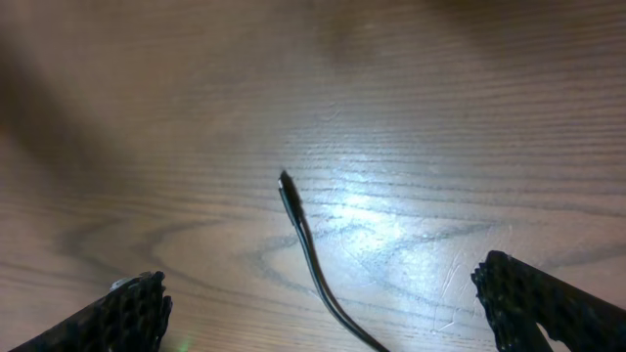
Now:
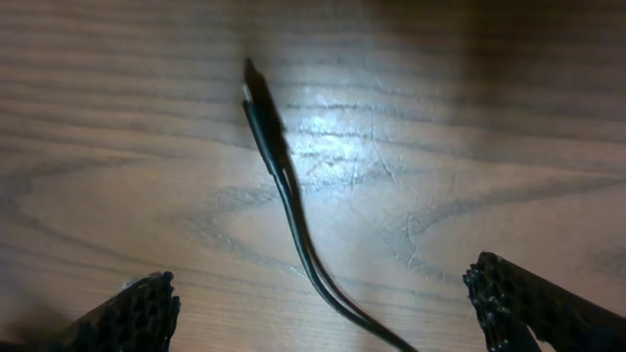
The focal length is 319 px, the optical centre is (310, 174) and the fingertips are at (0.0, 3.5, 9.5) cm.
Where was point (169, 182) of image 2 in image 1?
[238, 233]
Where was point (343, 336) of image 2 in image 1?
[351, 351]
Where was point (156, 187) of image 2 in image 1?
[231, 236]
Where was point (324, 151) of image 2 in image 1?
[323, 213]
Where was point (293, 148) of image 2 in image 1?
[307, 212]
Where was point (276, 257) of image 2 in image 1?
[300, 283]
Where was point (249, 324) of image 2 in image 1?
[284, 341]
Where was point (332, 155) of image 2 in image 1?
[327, 215]
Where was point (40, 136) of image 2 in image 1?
[174, 208]
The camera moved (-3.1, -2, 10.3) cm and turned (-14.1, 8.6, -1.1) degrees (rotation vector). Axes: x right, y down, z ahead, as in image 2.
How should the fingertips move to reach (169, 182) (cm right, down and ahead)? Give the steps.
In image 1: (238, 233)
Lens distortion: small
With the camera's turn undone = (238, 233) rotated by (14.1, -8.6, 1.1) degrees = (186, 153)
Parallax in y = 153 − 182 = -29 px
Pixels from centre = 153 − 174 = -21 px
Depth = (focal length × move down − pixels from centre × move ahead) / parallax = (319 × (-2) − (-21) × 10.3) / (-29) = (-638 − (-216.3)) / (-29) = -421.7 / (-29) = 14.5 cm
Right of the camera = (x − centre x) × depth / focal length = (169 − 310) × 14.5 / 319 = -6.4 cm
Down from the camera = (y − centre y) × depth / focal length = (182 − 174) × 14.5 / 319 = 0.4 cm
From the fingertips = (right, down, depth) − fingertips = (-6.4, 0.4, 14.5) − (0.0, 3.5, 9.5) = (-6.4, -3.1, 5.0) cm
Would closing now pinch that exact spot? no
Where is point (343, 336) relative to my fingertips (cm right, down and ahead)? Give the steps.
In image 1: (351, 351)
Lens distortion: small
With the camera's turn undone = (351, 351) rotated by (14.1, -8.6, 1.1) degrees = (299, 258)
Parallax in y = 258 − 336 = -78 px
Pixels from centre = 258 − 174 = 84 px
Depth = (focal length × move down − pixels from centre × move ahead) / parallax = (319 × (-2) − 84 × 10.3) / (-78) = (-638 − 865.2) / (-78) = -1503.2 / (-78) = 19.3 cm
Right of the camera ≈ 2.0 cm
Down from the camera ≈ 10.0 cm
From the fingertips = (right, down, depth) − fingertips = (2.0, 10.0, 19.3) − (0.0, 3.5, 9.5) = (2.0, 6.5, 9.8) cm
Would closing now pinch that exact spot? no
